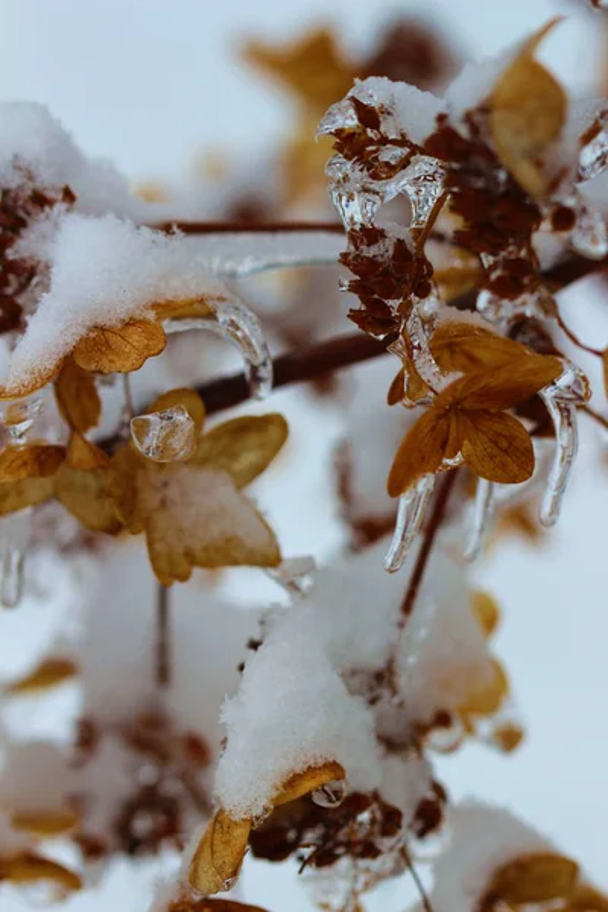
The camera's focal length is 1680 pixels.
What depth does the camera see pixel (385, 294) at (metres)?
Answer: 0.190
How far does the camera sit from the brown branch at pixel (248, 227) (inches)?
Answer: 9.2
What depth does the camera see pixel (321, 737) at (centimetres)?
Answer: 20.7
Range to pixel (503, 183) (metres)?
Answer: 0.190
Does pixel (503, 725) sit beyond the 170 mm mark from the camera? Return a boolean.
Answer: true
